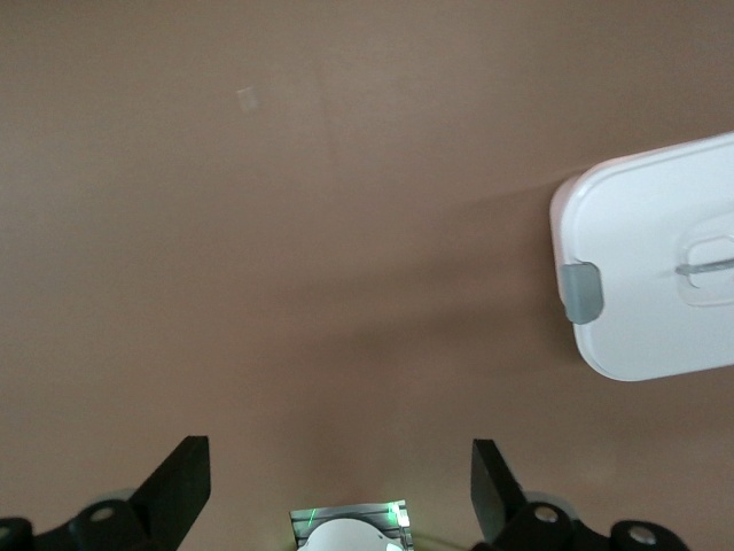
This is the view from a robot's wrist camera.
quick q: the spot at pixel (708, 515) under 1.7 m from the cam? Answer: Yes
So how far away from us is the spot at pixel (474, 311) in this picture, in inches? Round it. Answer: Estimated at 25 in.
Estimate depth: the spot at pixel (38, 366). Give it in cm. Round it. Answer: Depth: 70 cm.
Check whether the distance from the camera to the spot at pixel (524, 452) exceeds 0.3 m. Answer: Yes
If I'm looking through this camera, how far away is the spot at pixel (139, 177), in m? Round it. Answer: The spot at pixel (139, 177) sits about 0.61 m away.
